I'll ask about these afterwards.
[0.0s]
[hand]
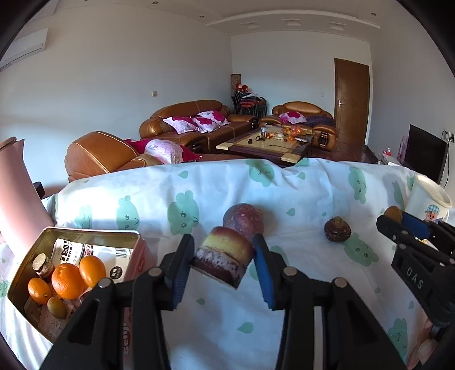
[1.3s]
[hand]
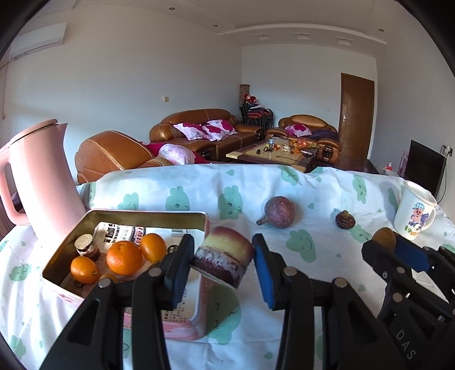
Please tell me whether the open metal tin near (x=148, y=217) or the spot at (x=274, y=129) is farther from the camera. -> The spot at (x=274, y=129)
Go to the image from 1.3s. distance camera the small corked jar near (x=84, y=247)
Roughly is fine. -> ~7 in
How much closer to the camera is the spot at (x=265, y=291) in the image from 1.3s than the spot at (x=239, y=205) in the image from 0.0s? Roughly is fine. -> 5 in
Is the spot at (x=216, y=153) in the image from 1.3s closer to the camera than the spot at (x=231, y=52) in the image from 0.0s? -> Yes
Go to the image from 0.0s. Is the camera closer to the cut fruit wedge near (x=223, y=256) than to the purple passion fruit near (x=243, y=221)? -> Yes
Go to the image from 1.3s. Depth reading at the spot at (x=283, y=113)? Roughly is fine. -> ~151 in
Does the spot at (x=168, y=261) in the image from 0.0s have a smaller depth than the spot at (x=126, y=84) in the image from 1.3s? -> Yes
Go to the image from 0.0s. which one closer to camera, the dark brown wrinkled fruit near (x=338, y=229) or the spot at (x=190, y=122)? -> The dark brown wrinkled fruit near (x=338, y=229)
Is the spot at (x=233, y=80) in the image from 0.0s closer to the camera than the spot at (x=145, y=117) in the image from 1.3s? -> No
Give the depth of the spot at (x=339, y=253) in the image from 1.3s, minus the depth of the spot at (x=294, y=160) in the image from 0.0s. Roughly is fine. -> -42 in
